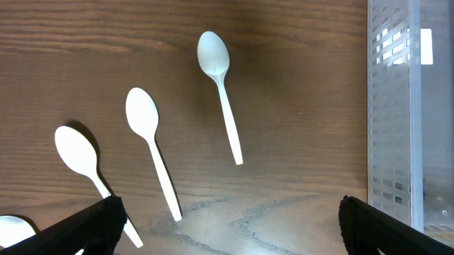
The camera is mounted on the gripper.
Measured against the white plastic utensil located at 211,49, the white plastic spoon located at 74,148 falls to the left in the image.
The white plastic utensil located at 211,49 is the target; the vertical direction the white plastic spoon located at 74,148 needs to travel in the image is up.
